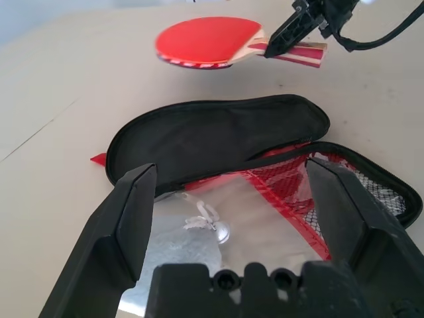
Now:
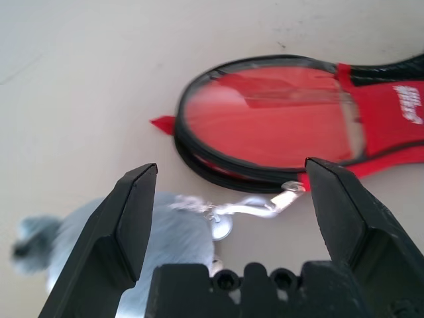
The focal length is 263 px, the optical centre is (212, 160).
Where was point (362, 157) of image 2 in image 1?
hidden
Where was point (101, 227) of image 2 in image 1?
on the gripper
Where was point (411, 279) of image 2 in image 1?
on the gripper
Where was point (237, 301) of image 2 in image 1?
on the gripper
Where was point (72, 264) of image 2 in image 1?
on the gripper
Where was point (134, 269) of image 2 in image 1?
on the gripper
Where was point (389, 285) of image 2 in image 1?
on the gripper
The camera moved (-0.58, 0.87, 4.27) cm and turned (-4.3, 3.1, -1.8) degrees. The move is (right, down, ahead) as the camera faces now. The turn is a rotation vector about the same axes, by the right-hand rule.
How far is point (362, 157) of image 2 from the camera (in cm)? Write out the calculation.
In image 1: hidden, so can't triangulate
Depth: about 20.7 cm
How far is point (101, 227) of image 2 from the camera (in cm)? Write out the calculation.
In image 1: it moves with the camera, so can't triangulate
Depth: about 7.9 cm
